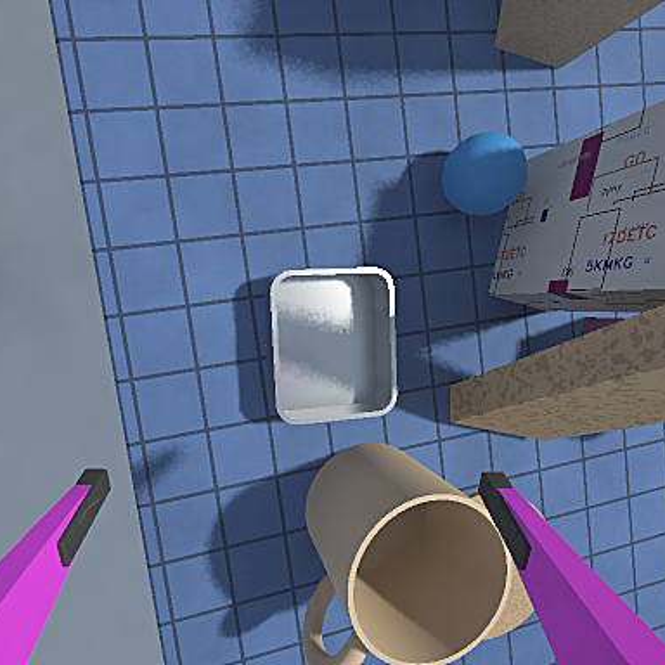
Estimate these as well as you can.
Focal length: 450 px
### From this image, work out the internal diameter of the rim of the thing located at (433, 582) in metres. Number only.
0.07

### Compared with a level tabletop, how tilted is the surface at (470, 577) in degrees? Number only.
90

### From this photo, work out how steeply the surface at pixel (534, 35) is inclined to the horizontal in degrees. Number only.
90

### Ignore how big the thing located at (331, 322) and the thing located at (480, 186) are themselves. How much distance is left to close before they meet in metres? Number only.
0.06

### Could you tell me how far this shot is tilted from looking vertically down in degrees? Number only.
18

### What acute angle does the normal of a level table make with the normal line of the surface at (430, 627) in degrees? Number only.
90

